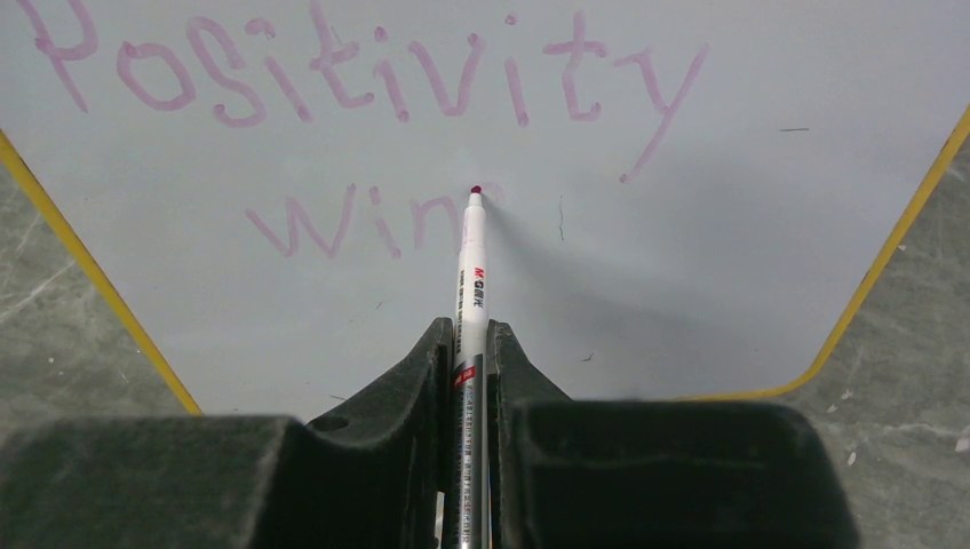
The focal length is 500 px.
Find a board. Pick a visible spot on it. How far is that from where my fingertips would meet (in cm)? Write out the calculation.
Where the fingertips would meet: at (475, 334), depth ≈ 14.9 cm
Board: at (257, 140), depth ≈ 17.0 cm
Ahead = object depth − fingertip depth = 17.0 − 14.9 = 2.1 cm
Right of the fingertips ≈ -7.6 cm
Down from the fingertips ≈ -6.4 cm
Distance = √(ahead² + right² + down²) = √(2.1² + (-7.6)² + (-6.4)²) = 10.2 cm
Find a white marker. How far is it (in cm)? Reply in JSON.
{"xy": [469, 498], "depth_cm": 10.4}
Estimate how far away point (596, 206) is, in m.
0.20
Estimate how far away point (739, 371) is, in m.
0.28
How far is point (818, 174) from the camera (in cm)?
20.0
